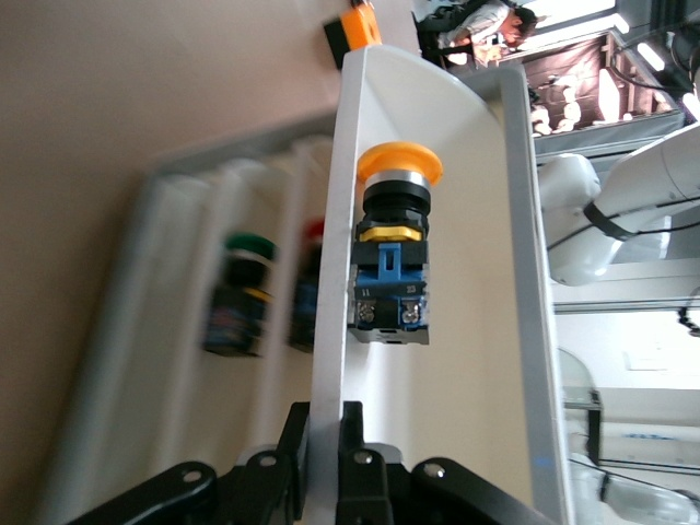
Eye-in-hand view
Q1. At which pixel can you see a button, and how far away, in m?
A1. <393, 263>, 0.17 m

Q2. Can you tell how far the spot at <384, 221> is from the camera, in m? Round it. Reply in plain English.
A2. Roughly 0.18 m.

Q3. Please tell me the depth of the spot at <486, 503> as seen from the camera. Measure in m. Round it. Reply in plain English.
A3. It's about 0.10 m away.

